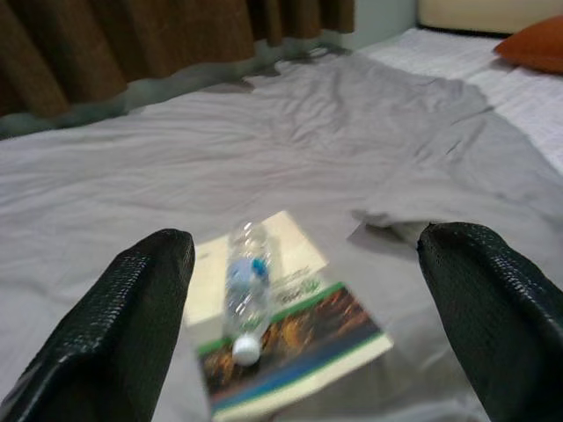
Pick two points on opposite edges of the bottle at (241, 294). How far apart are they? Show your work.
Actual size ≈ 5.2 cm
Edges: (226, 294), (269, 294)
Size in pixels = 269 − 226 = 43 px
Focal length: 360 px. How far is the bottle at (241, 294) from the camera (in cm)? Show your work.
Depth = focal length × actual size ÷ size in pixels = 360 × 5.2 ÷ 43 = 43.5 cm
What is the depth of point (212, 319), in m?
0.434
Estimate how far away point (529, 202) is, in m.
0.503
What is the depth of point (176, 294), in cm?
8.9
